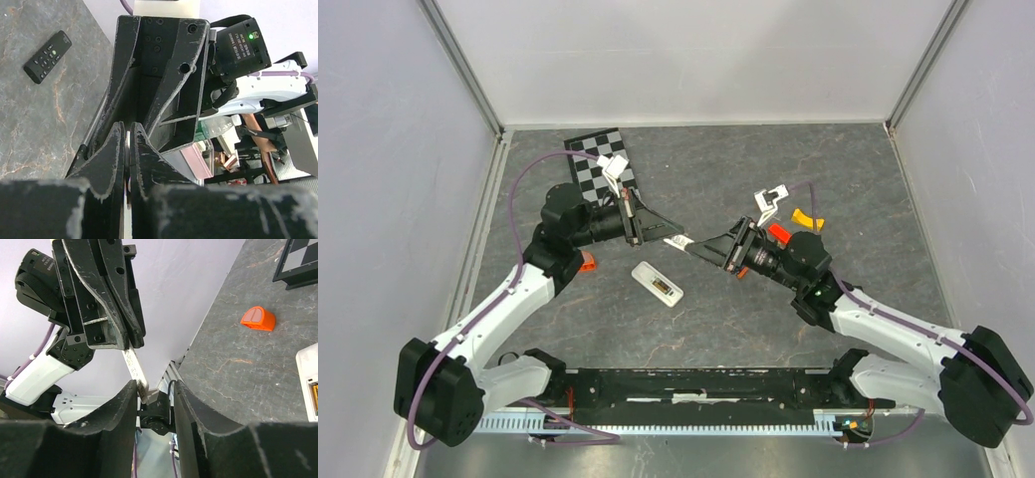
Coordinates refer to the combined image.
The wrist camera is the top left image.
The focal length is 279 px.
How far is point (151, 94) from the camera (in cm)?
23.6
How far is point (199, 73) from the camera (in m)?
0.222
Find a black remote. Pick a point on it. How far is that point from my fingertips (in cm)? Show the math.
Where the fingertips would meet: pixel (127, 126), depth ≈ 14.9 cm
Black remote: pixel (47, 57), depth ≈ 52.0 cm
Forward = object depth - fingertip depth = 52.0 - 14.9 = 37.1 cm
Right of the fingertips ≈ -15.5 cm
Down from the fingertips ≈ -8.4 cm
Straight-line distance = sqrt(forward^2 + right^2 + down^2) = sqrt(37.1^2 + (-15.5)^2 + (-8.4)^2) = 41.1 cm
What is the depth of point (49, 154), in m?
0.465
